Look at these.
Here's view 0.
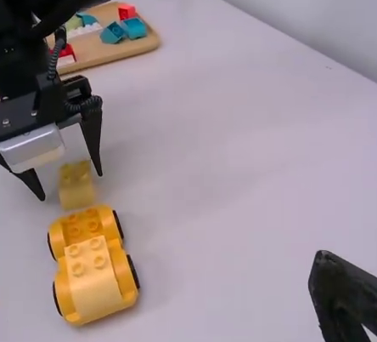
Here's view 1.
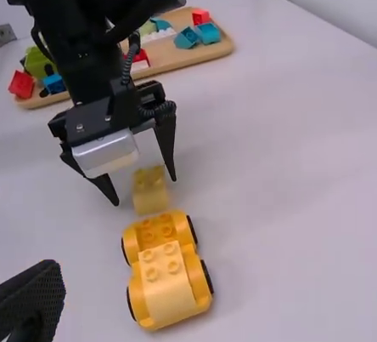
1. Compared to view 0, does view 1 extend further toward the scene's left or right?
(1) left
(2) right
(1)
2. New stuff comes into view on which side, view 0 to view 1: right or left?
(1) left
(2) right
(1)
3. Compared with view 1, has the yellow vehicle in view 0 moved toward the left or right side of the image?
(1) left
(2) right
(1)
